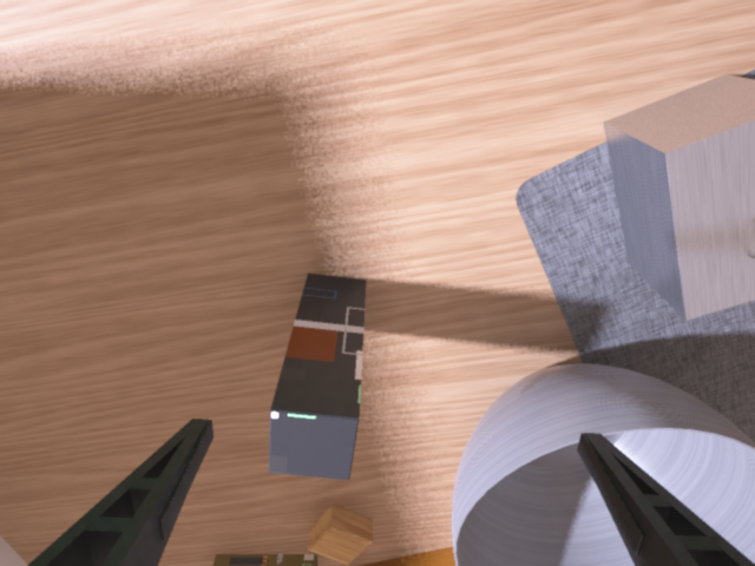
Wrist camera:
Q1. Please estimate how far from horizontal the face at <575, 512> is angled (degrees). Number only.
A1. 58

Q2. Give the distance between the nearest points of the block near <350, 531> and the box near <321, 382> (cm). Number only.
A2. 22

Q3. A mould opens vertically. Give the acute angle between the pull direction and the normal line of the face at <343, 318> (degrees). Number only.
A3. 90

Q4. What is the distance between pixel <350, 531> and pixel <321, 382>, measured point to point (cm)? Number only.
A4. 30

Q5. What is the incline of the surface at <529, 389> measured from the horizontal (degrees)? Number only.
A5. 64

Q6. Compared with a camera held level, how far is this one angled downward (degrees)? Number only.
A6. 60

